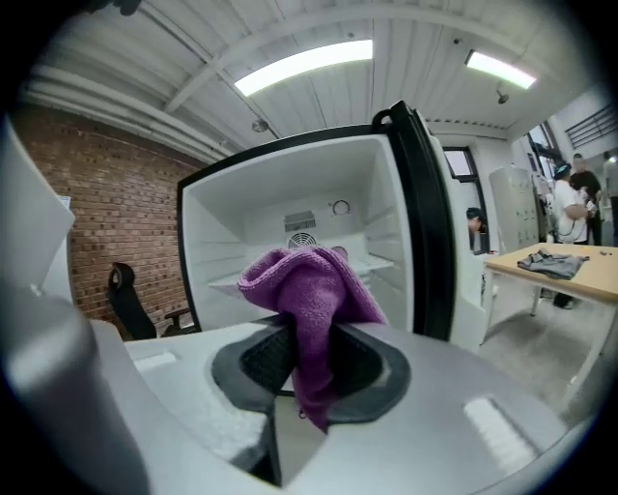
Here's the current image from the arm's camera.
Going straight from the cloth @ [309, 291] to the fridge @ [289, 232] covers 312 mm.
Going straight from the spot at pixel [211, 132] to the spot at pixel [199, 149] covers 375 mm.
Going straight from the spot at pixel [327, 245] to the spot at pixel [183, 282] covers 324 mm.
